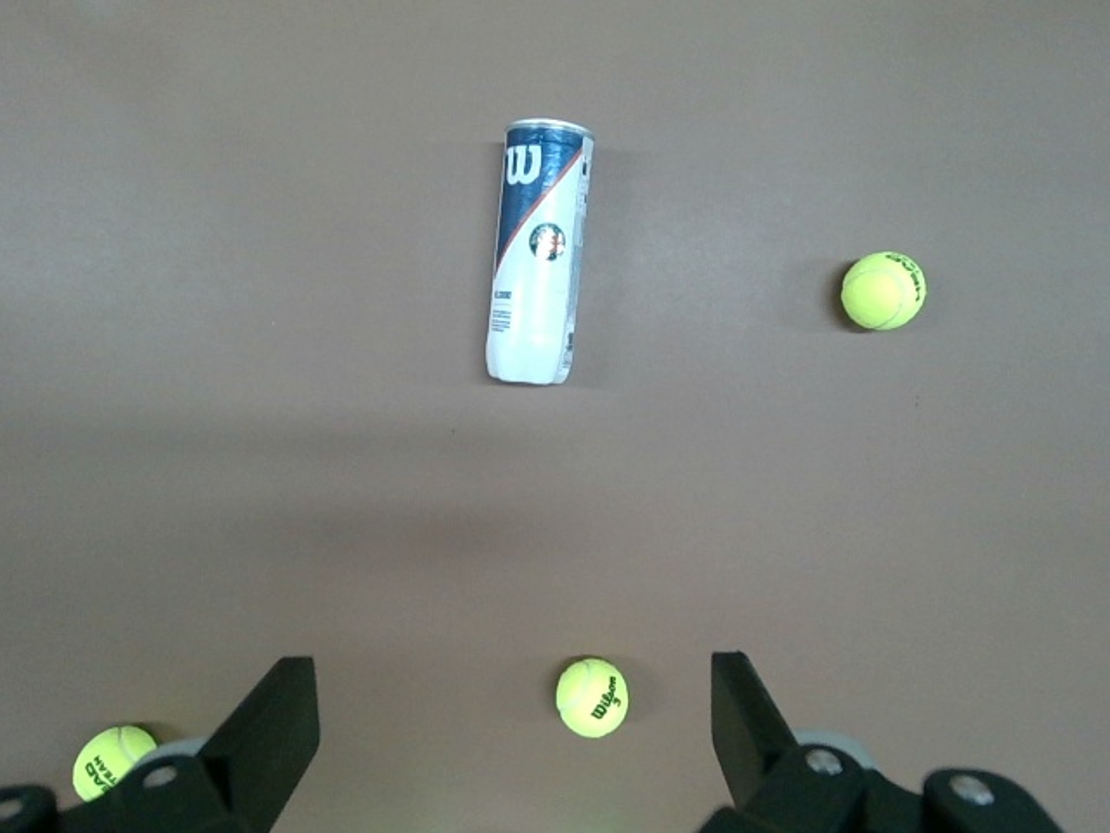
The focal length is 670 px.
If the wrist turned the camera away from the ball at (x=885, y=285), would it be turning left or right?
left
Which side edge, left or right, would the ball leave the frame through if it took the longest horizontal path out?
left
